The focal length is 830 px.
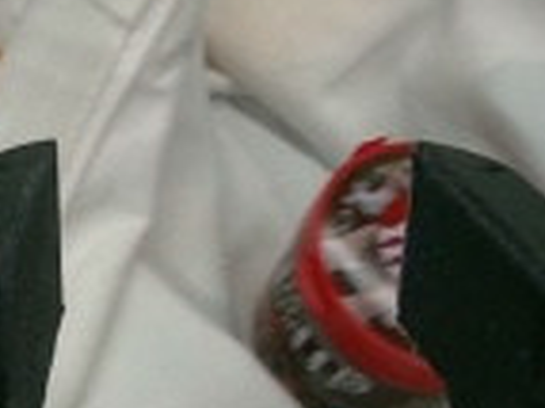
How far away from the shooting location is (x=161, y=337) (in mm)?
211

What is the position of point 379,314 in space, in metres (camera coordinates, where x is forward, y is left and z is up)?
(0.206, -0.025, -0.026)

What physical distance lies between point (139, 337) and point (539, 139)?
0.378 ft

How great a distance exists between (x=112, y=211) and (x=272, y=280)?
5.6cm

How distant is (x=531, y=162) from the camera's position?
0.739 ft

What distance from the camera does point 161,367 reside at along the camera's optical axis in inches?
8.16

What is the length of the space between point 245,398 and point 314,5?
0.468 feet

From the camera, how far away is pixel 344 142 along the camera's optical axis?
283mm

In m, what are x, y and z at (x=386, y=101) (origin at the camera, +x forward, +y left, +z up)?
(0.279, -0.037, 0.034)

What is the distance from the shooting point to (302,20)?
28.9 centimetres

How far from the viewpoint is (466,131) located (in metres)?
0.26

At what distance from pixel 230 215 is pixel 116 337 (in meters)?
0.09

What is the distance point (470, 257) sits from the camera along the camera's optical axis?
90 mm

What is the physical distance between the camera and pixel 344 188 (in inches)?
8.69

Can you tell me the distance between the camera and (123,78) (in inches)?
8.83

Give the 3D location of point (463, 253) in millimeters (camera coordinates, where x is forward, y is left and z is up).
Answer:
(91, -20, -5)

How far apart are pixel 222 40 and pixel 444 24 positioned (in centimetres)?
7.4
